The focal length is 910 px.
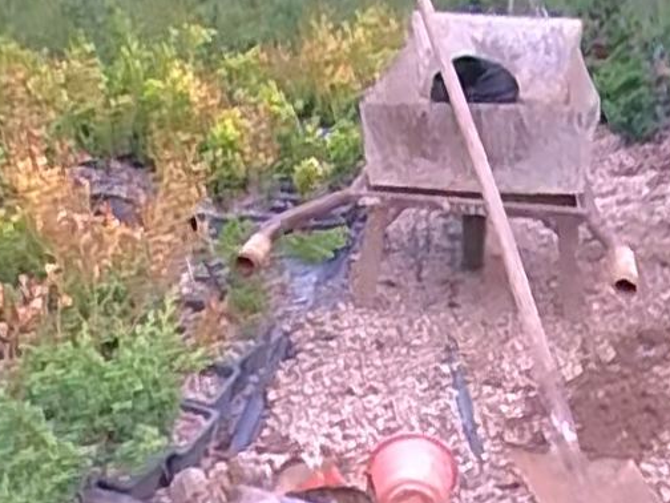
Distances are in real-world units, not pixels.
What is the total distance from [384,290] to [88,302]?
1163mm

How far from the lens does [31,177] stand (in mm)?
1512

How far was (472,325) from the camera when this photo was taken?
227.7cm

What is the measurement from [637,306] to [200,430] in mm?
1323

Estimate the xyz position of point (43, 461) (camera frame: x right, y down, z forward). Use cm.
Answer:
(-33.8, 24.3, 105.9)

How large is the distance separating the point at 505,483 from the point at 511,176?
2.917 feet

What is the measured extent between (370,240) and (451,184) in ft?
1.525

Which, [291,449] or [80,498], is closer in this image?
[80,498]

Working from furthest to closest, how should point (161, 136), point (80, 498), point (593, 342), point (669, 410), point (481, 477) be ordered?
point (161, 136) > point (593, 342) > point (669, 410) > point (481, 477) > point (80, 498)

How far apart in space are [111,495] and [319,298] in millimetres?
1169

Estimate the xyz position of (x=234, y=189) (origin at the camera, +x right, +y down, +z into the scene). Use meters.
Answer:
(-0.299, -0.184, 2.732)

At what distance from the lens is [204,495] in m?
1.371

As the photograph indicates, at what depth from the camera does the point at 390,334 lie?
7.001 feet

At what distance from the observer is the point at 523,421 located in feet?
5.733

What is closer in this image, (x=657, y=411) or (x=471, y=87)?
(x=657, y=411)

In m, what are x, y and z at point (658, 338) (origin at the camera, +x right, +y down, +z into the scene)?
(0.731, 0.197, 2.058)

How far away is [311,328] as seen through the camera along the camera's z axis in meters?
2.099

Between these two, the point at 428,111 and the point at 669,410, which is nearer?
the point at 669,410

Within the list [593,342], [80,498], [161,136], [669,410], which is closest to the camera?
[80,498]

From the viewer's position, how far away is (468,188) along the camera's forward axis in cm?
214.9

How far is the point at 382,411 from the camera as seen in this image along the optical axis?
178.2 cm

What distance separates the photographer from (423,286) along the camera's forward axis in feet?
8.236

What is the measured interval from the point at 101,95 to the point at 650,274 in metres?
1.624
